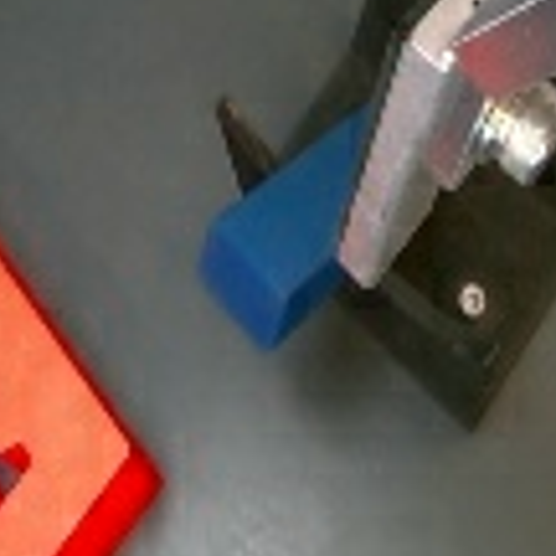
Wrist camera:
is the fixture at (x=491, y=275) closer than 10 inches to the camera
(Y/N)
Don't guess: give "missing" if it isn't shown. N
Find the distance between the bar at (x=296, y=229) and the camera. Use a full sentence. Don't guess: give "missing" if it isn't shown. The photo places the bar at (x=296, y=229) at a depth of 10.6 inches.
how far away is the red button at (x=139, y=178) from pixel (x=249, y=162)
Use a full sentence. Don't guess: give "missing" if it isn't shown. missing
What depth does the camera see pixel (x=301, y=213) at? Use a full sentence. Along the camera's viewing axis, pixel (x=301, y=213) is 10.7 inches out.
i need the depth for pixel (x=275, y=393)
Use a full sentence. The photo places pixel (x=275, y=393) at a depth of 14.0 inches.
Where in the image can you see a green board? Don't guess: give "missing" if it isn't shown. missing
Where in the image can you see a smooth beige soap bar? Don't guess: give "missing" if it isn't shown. missing
